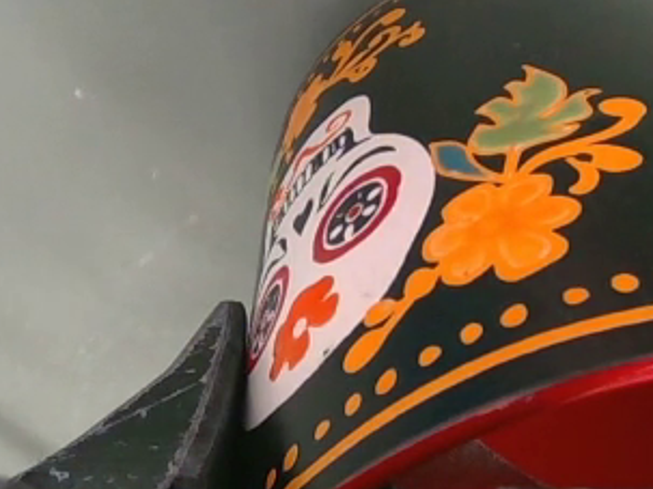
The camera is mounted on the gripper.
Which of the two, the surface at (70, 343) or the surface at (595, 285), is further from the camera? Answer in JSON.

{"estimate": "surface at (70, 343)"}

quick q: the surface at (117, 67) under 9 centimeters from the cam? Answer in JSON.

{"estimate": false}

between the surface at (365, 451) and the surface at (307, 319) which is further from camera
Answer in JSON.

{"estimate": "surface at (307, 319)"}

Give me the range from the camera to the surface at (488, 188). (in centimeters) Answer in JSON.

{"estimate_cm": 8.9}

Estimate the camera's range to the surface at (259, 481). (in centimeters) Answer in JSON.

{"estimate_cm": 8.4}

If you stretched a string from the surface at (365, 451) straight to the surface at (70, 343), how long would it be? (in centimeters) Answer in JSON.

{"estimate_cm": 16.5}

